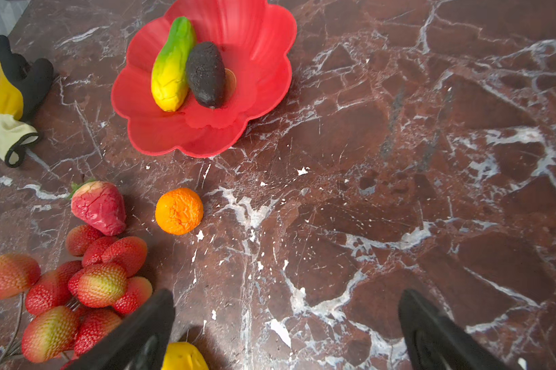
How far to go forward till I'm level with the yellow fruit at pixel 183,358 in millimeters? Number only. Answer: 56
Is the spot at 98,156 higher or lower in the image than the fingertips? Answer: higher
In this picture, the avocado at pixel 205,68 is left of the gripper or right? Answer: left
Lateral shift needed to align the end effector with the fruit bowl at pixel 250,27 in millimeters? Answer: left: 44
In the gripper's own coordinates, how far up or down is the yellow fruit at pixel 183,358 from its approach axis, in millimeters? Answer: down: 158
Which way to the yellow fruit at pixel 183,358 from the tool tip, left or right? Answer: left
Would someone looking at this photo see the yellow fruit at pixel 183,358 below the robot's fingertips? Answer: yes
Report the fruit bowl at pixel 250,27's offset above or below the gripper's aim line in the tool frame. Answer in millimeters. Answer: up: 110
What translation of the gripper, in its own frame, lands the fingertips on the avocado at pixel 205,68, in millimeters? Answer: left: 97, then up: 63, then forward: 257
